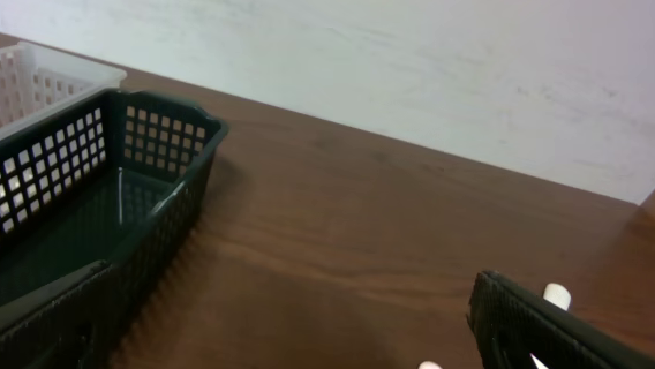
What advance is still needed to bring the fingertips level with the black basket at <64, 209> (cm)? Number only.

20.1

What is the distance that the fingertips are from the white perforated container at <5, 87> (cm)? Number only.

40.1

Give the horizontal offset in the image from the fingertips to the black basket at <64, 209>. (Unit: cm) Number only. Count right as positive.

-19.9

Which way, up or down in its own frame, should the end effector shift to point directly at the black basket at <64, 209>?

down

